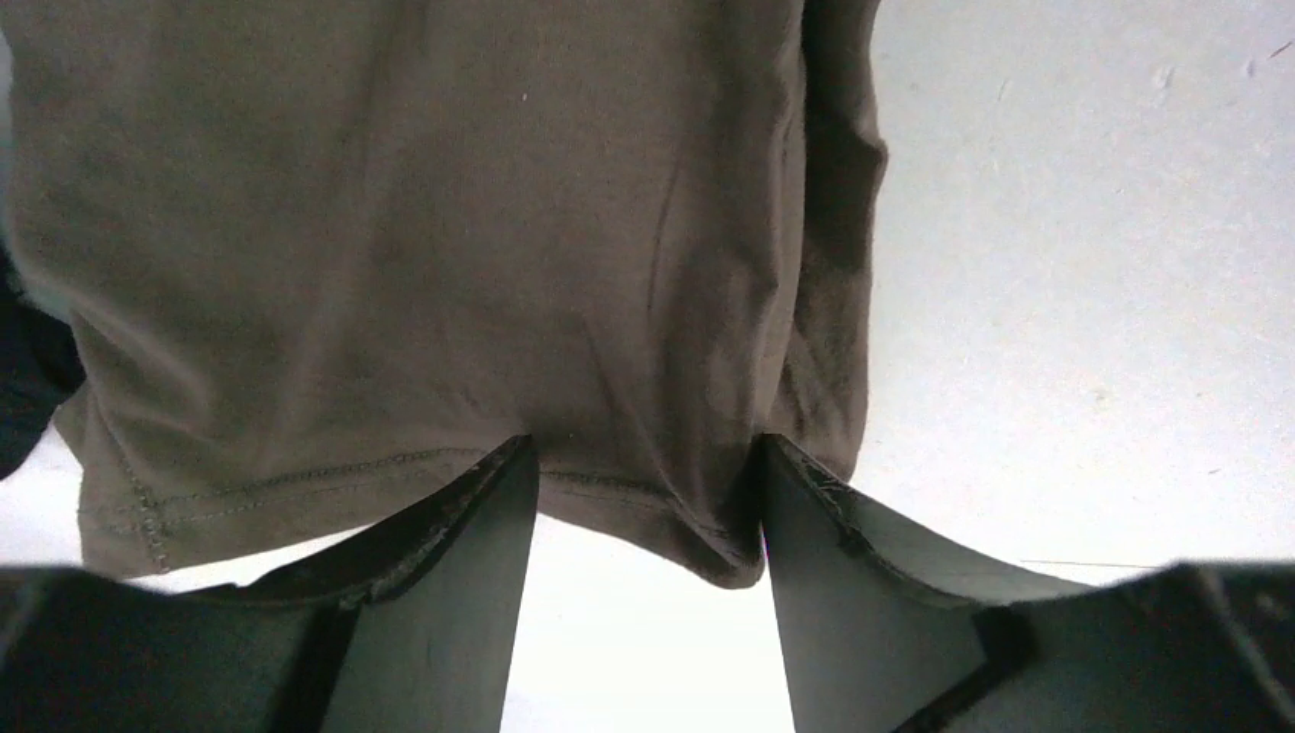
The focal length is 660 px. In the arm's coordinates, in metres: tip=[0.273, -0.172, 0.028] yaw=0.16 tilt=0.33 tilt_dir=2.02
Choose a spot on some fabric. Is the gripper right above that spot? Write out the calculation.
Fabric: pixel (416, 229)
Spot straight below the gripper: (645, 451)
Gap right in the picture ≈ -0.047 m
Gap up in the picture ≈ 0.049 m
Picture right, in the arm's axes = (cos(yaw), sin(yaw)) = (cos(0.16), sin(0.16)) = (0.987, 0.159)
Picture up, in the arm's axes = (-sin(yaw), cos(yaw)) = (-0.159, 0.987)
Move = gap right * picture right + gap up * picture up = -0.047 * (0.987, 0.159) + 0.049 * (-0.159, 0.987) = (-0.054, 0.041) m
Target = tip + move = (0.273, -0.172) + (-0.054, 0.041) = (0.219, -0.131) m
Distance to move = sqrt((-0.054)^2 + 0.041^2) = 0.068 m
Lined up (within 0.02 m)? 0.068 >= 0.02, so no
